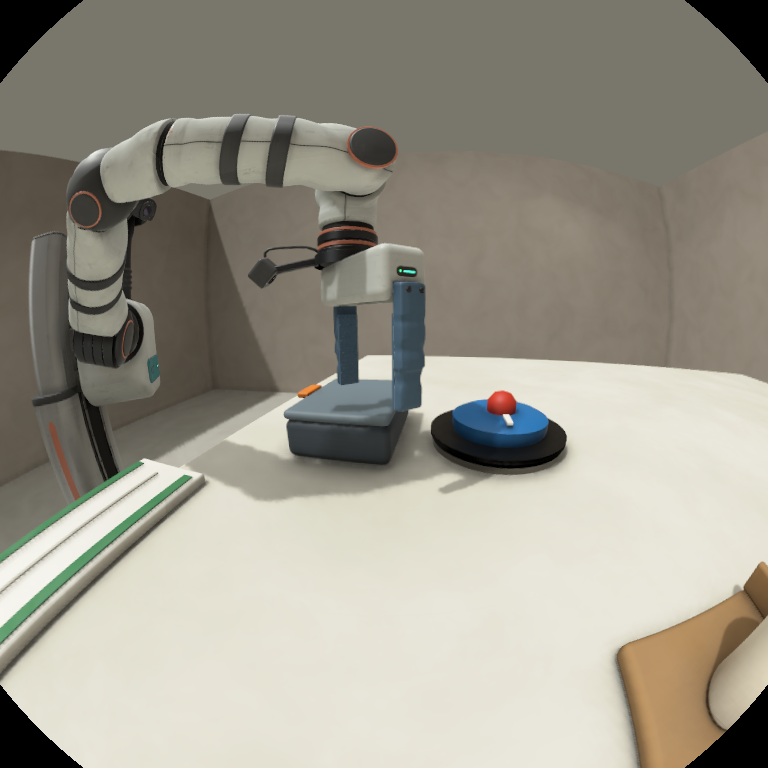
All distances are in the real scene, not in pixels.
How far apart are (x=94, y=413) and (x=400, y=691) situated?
2.427ft

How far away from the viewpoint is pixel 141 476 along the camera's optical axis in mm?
247

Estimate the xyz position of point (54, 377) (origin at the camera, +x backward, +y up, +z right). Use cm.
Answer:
(-29.0, 1.2, -60.1)

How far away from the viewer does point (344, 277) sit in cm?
24.9

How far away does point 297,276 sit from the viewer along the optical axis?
326.3 cm

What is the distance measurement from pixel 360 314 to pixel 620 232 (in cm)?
331.9

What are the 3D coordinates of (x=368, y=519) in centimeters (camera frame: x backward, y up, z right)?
(-23.5, -11.7, -1.3)

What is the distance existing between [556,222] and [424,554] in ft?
11.615

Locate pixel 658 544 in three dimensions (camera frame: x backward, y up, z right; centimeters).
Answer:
(-14.2, -13.5, 23.0)

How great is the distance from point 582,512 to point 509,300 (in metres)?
3.056

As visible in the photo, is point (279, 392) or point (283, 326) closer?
point (283, 326)

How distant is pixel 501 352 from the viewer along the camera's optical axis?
3004 millimetres

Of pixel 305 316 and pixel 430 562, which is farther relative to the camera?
pixel 305 316

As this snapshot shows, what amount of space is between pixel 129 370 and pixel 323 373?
10.161ft

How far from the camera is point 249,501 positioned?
25.2 centimetres

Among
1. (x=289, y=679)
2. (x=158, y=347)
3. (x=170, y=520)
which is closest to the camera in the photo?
(x=289, y=679)

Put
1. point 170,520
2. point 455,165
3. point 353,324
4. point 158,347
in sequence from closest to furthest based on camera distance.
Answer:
point 170,520, point 353,324, point 455,165, point 158,347

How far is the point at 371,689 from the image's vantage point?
90 mm

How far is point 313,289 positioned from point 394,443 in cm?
325.6

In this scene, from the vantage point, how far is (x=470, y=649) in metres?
0.110

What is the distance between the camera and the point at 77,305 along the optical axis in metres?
0.209

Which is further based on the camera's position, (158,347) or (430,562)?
(158,347)

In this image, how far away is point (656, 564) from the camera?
12.5cm
